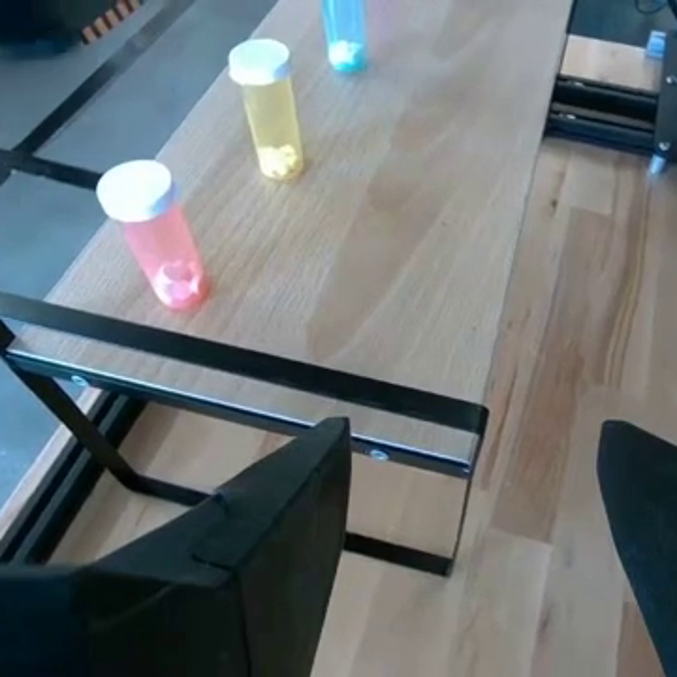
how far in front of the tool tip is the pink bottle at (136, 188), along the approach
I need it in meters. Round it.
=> 0.13 m.
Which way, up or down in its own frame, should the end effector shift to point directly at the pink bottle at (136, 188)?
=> Up.
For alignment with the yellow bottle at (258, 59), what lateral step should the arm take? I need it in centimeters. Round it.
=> 9 cm left.
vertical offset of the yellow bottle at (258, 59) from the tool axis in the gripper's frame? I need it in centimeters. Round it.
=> 8 cm up.
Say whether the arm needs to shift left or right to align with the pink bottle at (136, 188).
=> Left.
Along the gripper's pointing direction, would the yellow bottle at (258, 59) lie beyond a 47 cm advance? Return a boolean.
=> False
